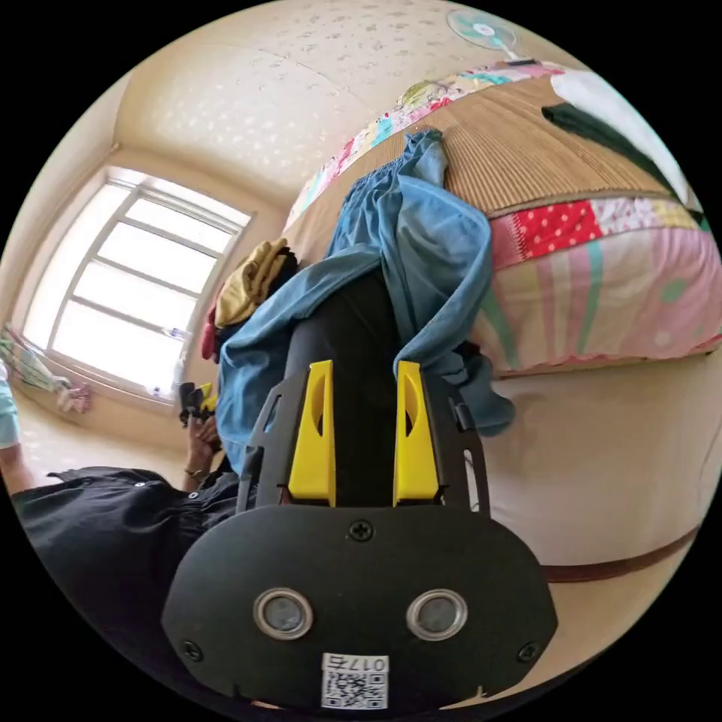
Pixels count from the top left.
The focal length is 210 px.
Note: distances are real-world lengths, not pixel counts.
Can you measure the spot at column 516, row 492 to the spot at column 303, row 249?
roughly 113.1cm

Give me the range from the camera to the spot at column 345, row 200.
roughly 53.1cm

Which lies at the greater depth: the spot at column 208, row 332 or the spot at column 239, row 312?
the spot at column 208, row 332

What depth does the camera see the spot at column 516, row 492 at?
roughly 48.8cm

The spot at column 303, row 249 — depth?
roughly 71.7cm

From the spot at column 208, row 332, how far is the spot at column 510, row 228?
roughly 89.5cm

